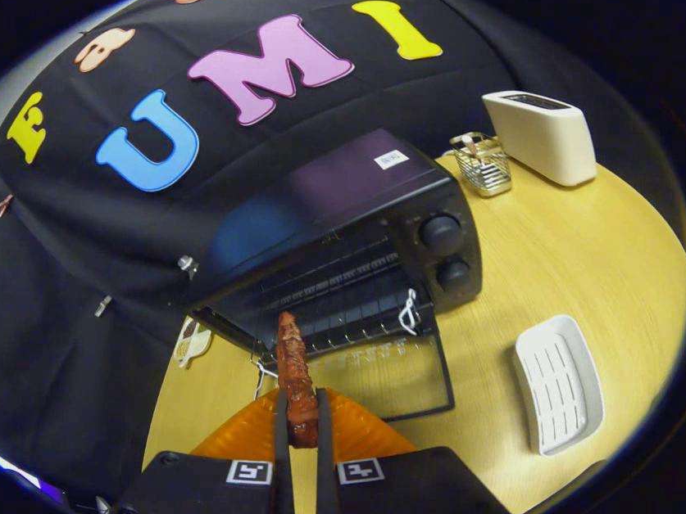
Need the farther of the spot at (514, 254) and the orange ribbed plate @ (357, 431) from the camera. the spot at (514, 254)
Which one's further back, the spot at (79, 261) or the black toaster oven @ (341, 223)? the spot at (79, 261)
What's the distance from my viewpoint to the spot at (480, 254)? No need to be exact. 24 cm
